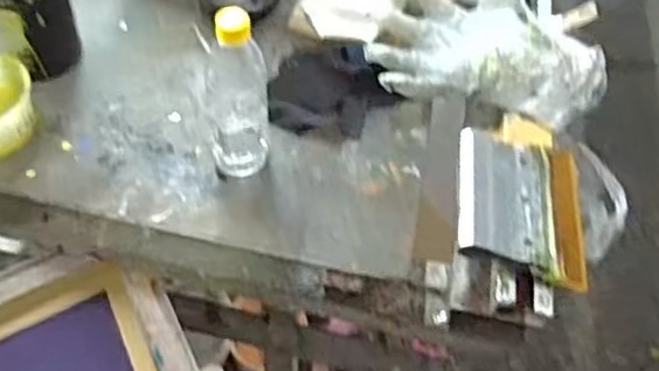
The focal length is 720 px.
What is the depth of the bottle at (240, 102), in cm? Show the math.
Opposite edges: (233, 6), (238, 178)
True span ≈ 17.9 cm
Apparent span = √((238 - 233)² + (178 - 6)²) = 172 px
Distance from the camera = focal length × true span / apparent span = 720 × 17.9 / 172 = 74.9 cm
